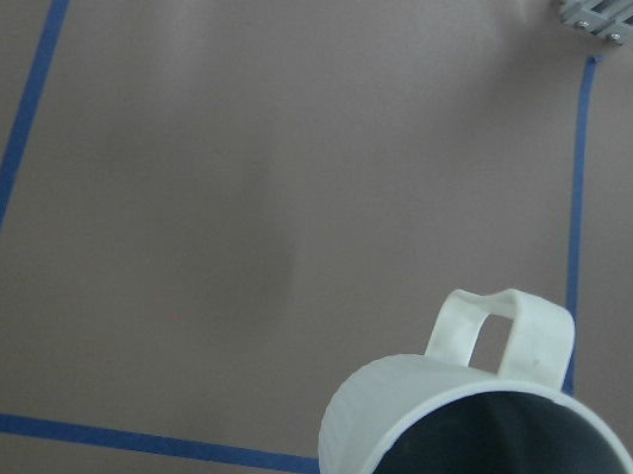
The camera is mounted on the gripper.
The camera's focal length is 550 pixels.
Identify the one closer to the camera: the spot at pixel (214,434) or the spot at pixel (608,75).
The nearer one is the spot at pixel (214,434).

Could you estimate how far the spot at pixel (425,307) is from the camera? Round it.
Roughly 39 cm from the viewpoint.

I need to know which of the spot at pixel (587,299) and the spot at pixel (207,399) is farther from the camera.
The spot at pixel (587,299) sits farther back.

Quick one: depth of the spot at pixel (596,109)? Round it.
It's about 46 cm away.

Tell me if the spot at pixel (589,150) is nearer to the camera than 20 cm. (yes/no)
no

